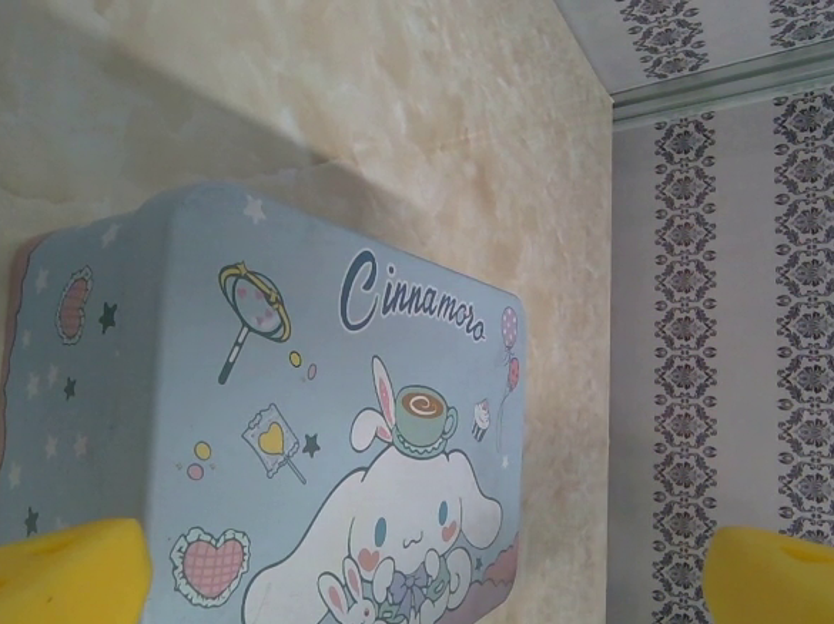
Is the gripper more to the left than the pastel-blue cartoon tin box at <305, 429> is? No.
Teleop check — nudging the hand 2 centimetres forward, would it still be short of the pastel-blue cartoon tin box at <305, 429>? Yes.
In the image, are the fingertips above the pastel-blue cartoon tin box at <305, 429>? No.
